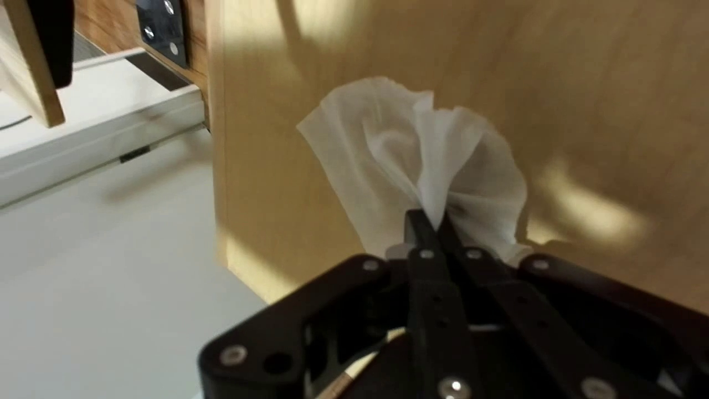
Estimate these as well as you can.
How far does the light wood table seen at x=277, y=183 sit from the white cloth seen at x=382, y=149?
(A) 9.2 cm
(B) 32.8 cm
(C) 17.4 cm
A
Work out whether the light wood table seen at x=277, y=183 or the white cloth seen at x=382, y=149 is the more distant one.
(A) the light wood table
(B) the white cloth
A
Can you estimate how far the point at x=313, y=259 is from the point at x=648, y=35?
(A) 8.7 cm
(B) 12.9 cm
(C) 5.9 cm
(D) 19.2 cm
D
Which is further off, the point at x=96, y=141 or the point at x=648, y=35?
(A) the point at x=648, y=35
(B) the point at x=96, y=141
B
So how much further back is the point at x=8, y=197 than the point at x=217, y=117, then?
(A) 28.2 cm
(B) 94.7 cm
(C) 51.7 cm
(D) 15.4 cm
B
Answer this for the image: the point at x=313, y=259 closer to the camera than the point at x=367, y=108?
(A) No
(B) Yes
A
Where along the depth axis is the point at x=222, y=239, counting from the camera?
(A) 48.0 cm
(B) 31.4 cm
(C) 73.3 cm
B
